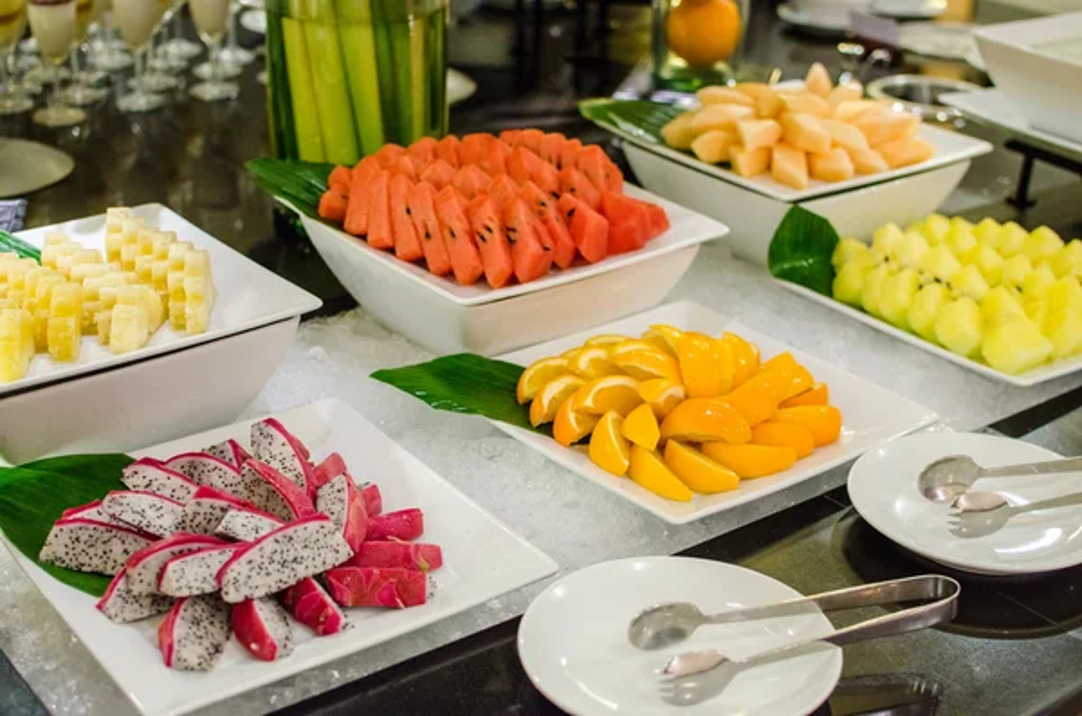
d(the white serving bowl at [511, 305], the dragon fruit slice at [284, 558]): 0.4m
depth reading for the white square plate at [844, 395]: 1.6m
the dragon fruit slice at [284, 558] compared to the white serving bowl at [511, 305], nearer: the dragon fruit slice
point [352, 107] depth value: 1.9m
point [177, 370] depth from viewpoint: 1.5m
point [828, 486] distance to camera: 1.6m
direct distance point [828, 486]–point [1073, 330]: 0.3m
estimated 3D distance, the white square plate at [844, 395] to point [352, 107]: 0.6m
